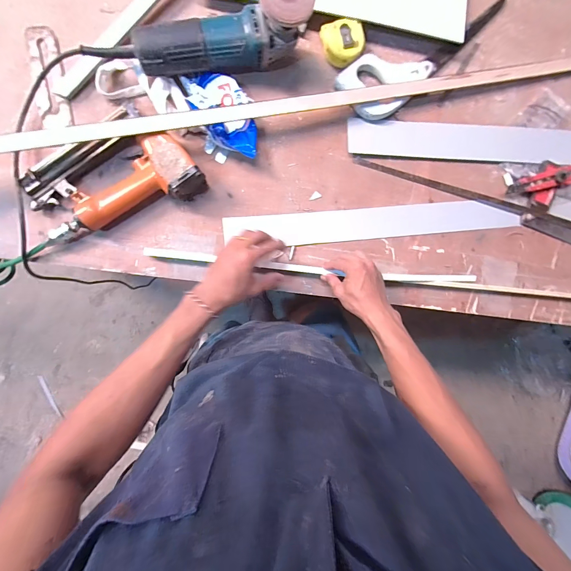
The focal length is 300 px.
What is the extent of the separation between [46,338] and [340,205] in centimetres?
140.9

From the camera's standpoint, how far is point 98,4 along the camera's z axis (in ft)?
1.57

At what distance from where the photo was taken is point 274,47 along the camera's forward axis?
459 mm

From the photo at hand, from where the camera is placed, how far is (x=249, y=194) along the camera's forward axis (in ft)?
1.70

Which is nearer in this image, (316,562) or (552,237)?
(316,562)

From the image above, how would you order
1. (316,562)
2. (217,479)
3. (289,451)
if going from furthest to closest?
(289,451) > (217,479) > (316,562)

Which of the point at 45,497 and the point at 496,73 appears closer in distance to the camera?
the point at 45,497

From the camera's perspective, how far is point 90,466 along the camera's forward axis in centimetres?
30.1

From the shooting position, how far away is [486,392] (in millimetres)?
1535

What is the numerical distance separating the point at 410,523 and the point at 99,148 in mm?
592

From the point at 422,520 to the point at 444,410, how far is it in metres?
0.21

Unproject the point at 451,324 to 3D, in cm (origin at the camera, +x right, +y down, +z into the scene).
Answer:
(85.6, 20.1, 153.1)

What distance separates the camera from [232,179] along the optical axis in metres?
0.51

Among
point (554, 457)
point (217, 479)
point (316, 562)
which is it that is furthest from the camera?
point (554, 457)

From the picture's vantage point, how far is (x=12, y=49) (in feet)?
1.52

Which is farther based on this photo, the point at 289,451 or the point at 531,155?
the point at 531,155

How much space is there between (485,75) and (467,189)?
0.650ft

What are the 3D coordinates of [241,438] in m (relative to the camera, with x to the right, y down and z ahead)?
(-0.036, 0.126, 0.245)

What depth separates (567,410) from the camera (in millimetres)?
1522

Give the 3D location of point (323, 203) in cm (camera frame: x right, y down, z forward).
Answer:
(6.8, -14.6, 53.3)

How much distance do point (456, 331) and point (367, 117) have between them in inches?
53.51

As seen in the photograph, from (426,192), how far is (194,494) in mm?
576

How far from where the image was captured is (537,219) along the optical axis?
56.3cm
